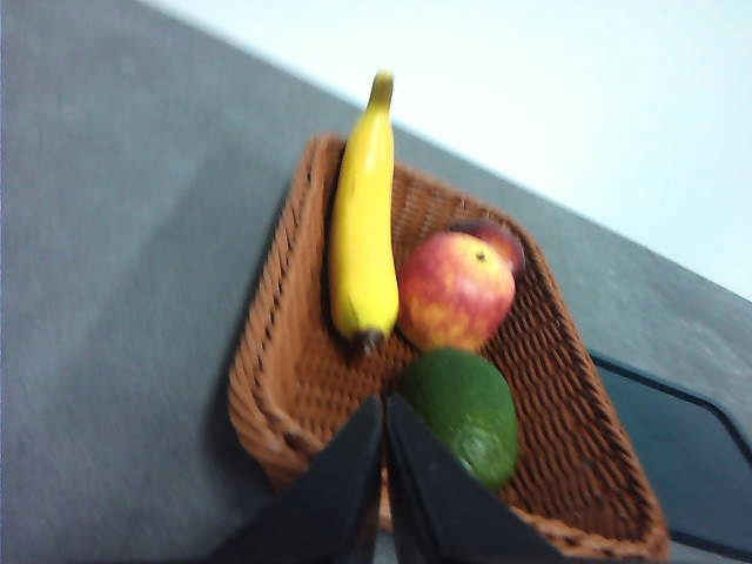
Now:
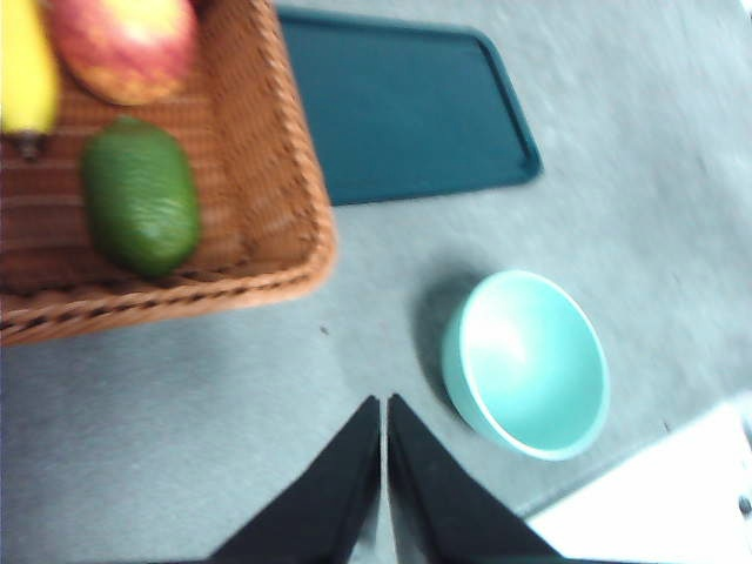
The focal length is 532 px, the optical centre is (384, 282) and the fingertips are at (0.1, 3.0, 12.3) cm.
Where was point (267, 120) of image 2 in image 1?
[566, 391]
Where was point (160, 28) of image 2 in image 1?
[496, 287]
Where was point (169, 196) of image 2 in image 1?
[498, 424]
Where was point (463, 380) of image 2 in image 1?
out of view
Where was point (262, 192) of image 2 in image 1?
[555, 461]
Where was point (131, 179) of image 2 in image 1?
[469, 386]
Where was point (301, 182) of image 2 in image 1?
[620, 455]
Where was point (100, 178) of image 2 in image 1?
[437, 379]
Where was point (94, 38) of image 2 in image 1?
[443, 278]
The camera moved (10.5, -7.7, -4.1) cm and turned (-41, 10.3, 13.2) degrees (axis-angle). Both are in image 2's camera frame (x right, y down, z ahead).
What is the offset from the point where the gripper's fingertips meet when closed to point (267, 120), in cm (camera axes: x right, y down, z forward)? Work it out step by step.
In image 1: (566, 391)
Lens distortion: small
With the camera's turn undone = (566, 391) rotated by (41, -10.3, -13.2) degrees = (453, -52)
Shift in x = 453 - 267 = 186 px
Pixels from centre = 453 - 384 = 69 px
Depth = (focal length × move right - pixels from centre × move ahead) / shift = (532 × 10.5 - 69 × (-4.1)) / 186 = (5586 - (-282.9)) / 186 = 5868.9 / 186 = 31.6 cm
Right of the camera = (x - centre x) × depth / focal length = (267 - 384) × 31.6 / 532 = -6.9 cm
Down from the camera = (y - centre y) × depth / focal length = (120 - 282) × 31.6 / 532 = -9.6 cm
Offset = (right, down, depth) - fingertips = (-6.9, -9.6, 31.6) - (0.1, 3.0, 12.3) = (-7.0, -12.6, 19.3) cm
Between the fingers? no
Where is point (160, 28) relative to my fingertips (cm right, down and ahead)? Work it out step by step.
In image 1: (496, 287)
Lens distortion: small
With the camera's turn undone = (496, 287) rotated by (41, -10.3, -13.2) degrees = (358, -188)
Shift in y = -188 - 28 = -216 px
Pixels from centre = -188 - 282 = -470 px
Depth = (focal length × move down - pixels from centre × move ahead) / shift = (532 × (-7.7) - (-470) × (-4.1)) / (-216) = (-4096.4 - 1927) / (-216) = -6023.4 / (-216) = 27.9 cm
Right of the camera = (x - centre x) × depth / focal length = (160 - 384) × 27.9 / 532 = -11.7 cm
Down from the camera = (y - centre y) × depth / focal length = (28 - 282) × 27.9 / 532 = -13.3 cm
Offset = (right, down, depth) - fingertips = (-11.7, -13.3, 27.9) - (0.1, 3.0, 12.3) = (-11.8, -16.3, 15.6) cm
Between the fingers? no
